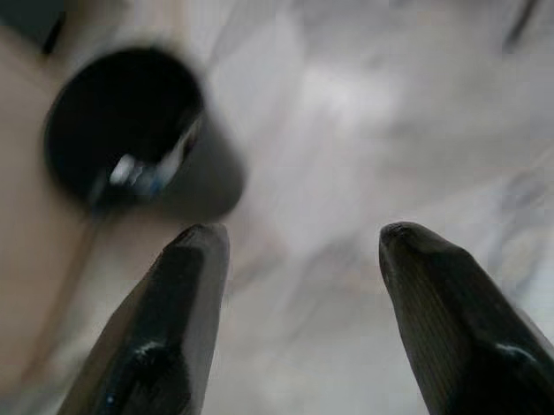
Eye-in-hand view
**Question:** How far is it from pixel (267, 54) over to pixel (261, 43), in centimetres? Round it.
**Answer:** 3 centimetres

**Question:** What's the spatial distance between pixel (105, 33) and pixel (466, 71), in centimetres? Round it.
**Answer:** 95 centimetres

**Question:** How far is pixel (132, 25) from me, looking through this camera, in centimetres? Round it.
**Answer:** 98 centimetres

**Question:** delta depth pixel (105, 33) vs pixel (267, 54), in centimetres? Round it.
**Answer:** 14 centimetres

